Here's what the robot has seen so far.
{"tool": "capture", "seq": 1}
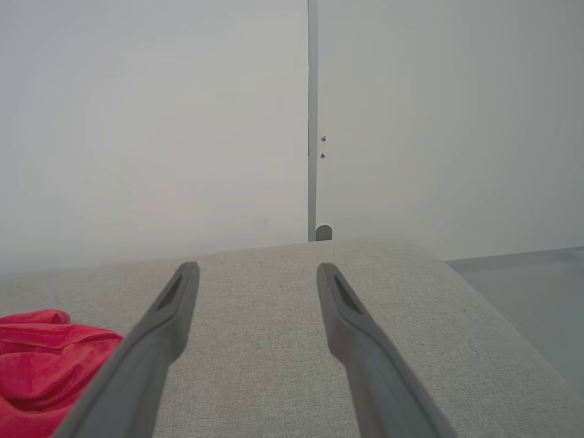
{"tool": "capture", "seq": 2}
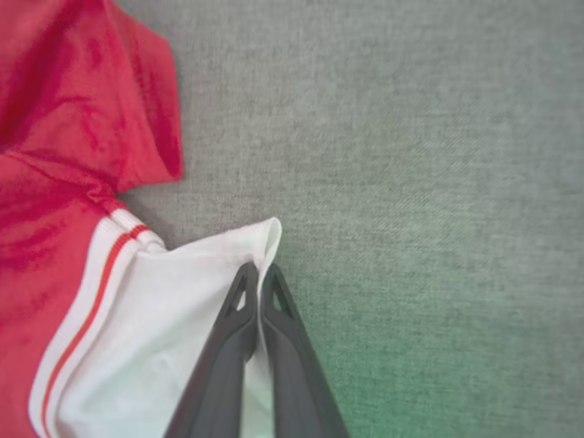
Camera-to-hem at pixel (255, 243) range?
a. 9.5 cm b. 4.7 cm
a.
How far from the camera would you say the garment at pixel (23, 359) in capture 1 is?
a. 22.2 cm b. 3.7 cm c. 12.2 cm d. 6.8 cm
a.
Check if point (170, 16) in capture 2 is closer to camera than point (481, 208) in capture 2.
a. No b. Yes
a.
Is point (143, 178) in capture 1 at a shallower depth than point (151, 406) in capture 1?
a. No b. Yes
a.
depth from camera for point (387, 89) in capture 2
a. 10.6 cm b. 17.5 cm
a.
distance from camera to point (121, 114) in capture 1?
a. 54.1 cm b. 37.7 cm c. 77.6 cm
a.
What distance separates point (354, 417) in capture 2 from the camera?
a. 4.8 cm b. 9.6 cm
b.
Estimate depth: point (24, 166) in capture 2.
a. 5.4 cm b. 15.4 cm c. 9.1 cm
c.
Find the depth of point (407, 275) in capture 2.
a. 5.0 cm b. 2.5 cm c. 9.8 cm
c.
